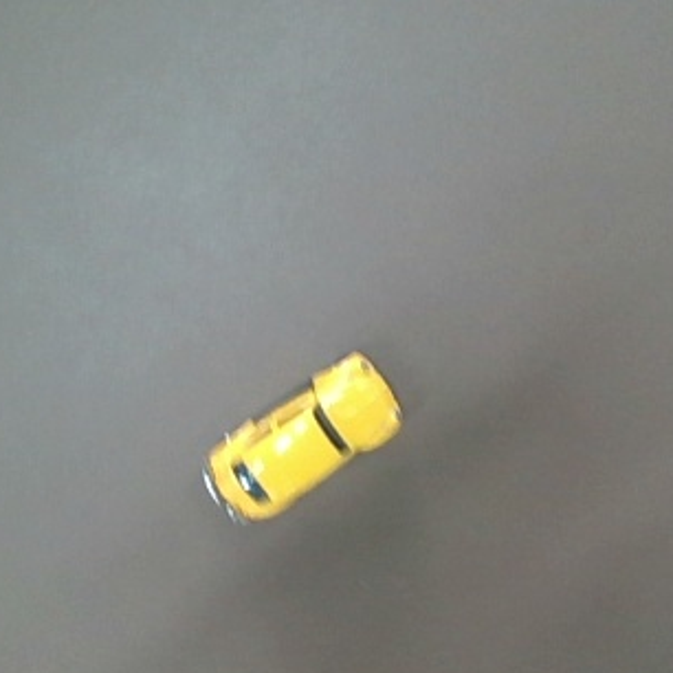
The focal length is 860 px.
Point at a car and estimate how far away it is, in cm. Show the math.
Location: (306, 436)
Opposite edges: (215, 498), (388, 384)
Size in the image = √((388 - 215)² + (498 - 384)²) = 207 px
Physical size ≈ 11.1 cm
Distance from the camera = focal length × physical size / size in the image = 860 × 11.1 / 207 = 46.1 cm
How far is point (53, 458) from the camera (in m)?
0.46
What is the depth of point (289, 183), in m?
0.44
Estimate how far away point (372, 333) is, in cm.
46.4
